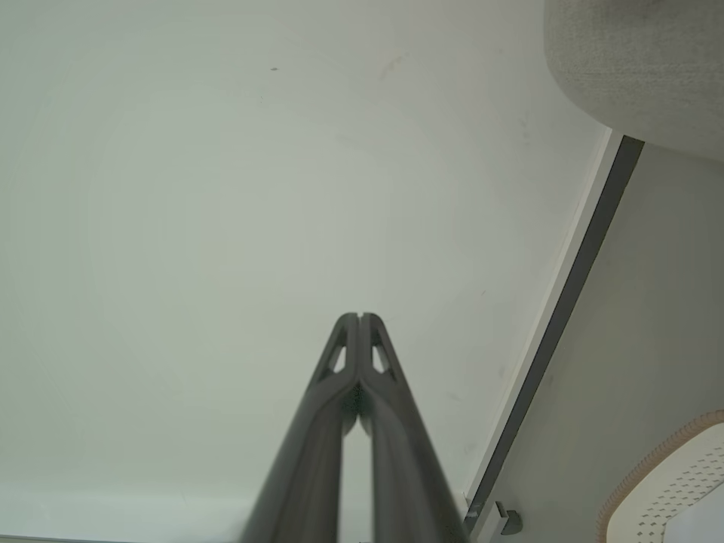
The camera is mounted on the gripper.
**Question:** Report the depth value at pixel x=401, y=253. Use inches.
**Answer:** Estimated at 26.3 in.

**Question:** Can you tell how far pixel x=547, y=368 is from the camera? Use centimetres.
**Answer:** 80.8 cm or so.

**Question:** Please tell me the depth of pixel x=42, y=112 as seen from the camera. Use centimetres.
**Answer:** 53.4 cm, roughly.

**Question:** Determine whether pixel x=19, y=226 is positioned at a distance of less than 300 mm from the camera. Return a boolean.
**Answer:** False

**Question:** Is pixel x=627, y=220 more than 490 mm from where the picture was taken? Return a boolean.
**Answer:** True

